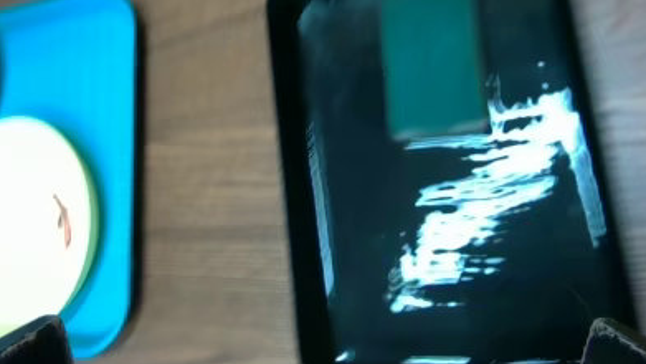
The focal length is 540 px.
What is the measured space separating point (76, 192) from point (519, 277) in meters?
0.348

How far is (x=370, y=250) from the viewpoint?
1.168 ft

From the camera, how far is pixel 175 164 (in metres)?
0.422

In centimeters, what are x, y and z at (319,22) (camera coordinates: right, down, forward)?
(-0.2, -11.6, 38.3)

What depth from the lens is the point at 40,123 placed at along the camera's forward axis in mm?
447

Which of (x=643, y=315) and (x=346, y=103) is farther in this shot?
(x=346, y=103)

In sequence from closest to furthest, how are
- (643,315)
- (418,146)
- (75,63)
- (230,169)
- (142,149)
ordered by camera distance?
(643,315) < (418,146) < (230,169) < (142,149) < (75,63)

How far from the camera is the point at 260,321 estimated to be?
0.384 meters

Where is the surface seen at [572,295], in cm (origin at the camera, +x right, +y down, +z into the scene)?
(14.3, 6.5, 31.0)

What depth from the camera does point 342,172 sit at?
0.368m

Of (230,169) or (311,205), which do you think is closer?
(311,205)

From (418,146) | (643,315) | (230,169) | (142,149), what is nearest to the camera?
(643,315)

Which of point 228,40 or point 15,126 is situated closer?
point 228,40

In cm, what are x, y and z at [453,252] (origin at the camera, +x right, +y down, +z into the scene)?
(8.1, 4.3, 33.7)

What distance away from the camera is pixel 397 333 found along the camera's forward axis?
34.6 cm

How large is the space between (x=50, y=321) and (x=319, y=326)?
28.2 cm

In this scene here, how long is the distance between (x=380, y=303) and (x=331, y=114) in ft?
0.430

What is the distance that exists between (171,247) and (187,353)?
0.259 feet

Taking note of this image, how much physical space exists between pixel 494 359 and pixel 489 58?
0.604 ft

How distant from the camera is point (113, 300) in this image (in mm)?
428

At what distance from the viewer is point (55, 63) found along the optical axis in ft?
1.563

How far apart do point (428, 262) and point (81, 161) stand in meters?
0.292

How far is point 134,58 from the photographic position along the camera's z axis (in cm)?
42.9
